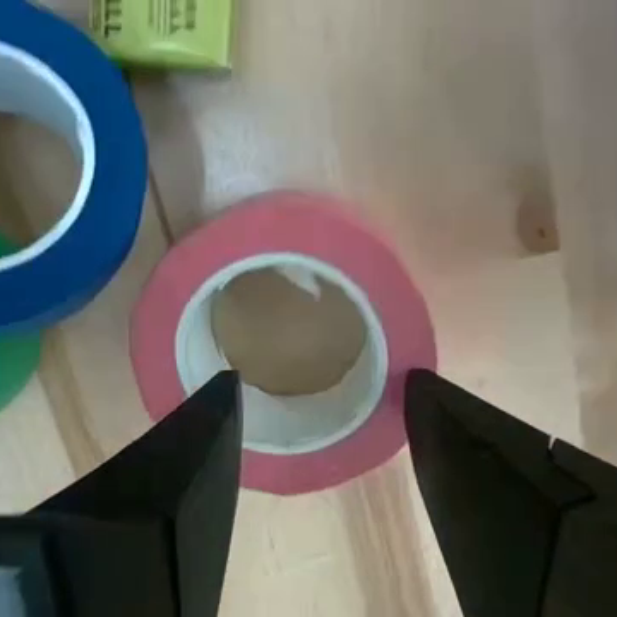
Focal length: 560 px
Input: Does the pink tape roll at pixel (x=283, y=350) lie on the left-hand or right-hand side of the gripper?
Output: left
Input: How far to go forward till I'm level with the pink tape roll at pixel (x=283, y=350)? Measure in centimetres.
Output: about 2.9 cm
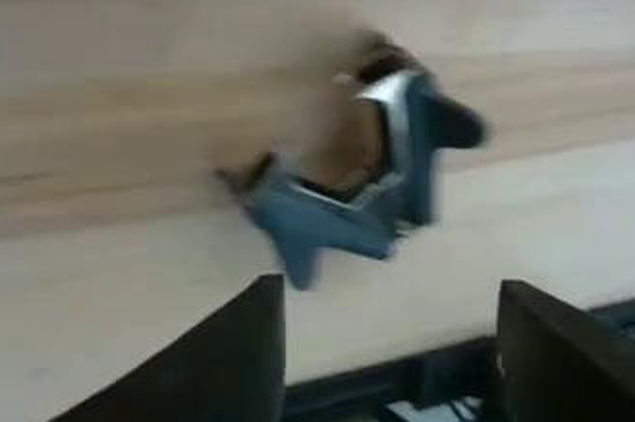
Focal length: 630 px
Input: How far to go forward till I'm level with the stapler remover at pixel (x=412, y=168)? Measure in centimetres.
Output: about 4.8 cm
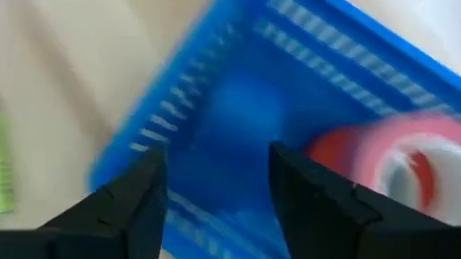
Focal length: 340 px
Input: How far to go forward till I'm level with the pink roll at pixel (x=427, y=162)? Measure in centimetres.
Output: about 2.8 cm
